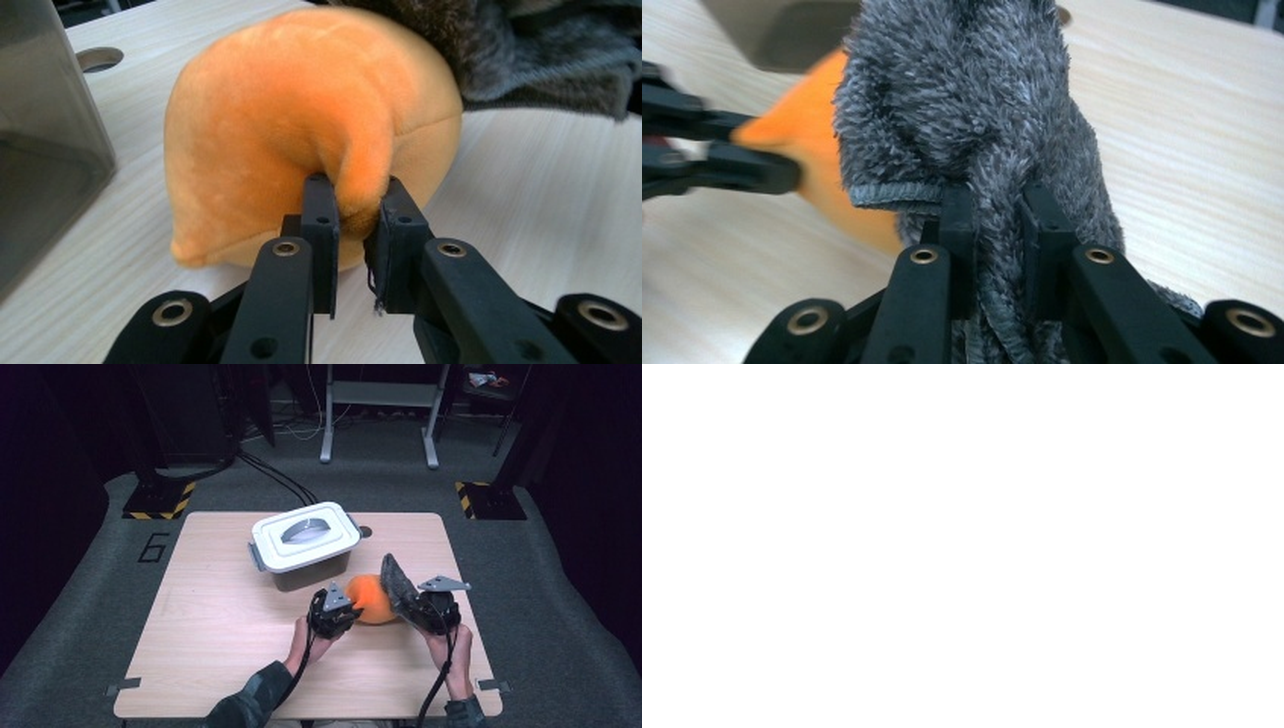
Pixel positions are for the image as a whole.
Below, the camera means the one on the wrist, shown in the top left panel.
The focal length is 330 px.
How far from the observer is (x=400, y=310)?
3.20 inches

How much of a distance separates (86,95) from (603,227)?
0.317 meters

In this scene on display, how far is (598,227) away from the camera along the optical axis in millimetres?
204

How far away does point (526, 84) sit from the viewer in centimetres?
14.6

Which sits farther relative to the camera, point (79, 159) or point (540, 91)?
point (79, 159)

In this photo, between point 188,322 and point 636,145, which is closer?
point 188,322

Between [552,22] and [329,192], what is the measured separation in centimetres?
11.9

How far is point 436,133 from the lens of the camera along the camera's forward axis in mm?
131

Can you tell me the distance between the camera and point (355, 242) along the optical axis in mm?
100

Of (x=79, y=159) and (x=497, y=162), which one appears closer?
(x=79, y=159)

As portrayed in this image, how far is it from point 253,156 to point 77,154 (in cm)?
14.3

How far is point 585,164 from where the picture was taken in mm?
243

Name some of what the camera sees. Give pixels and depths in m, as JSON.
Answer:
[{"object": "orange plush toy", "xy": [303, 129], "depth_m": 0.098}]

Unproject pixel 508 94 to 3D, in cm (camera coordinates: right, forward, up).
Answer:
(8.8, 15.4, 4.1)

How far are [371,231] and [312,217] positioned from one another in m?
0.023

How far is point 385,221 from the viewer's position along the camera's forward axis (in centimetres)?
8.2

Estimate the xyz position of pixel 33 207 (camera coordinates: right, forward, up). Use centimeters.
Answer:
(-15.0, 17.0, -1.3)

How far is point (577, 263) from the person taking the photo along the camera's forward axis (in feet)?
0.616
